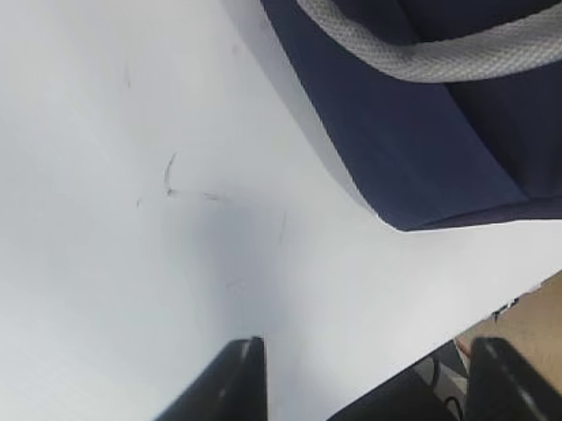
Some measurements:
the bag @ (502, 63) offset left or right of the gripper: Right 0.044 m.
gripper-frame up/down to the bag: Up 0.039 m.
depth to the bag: 0.219 m.
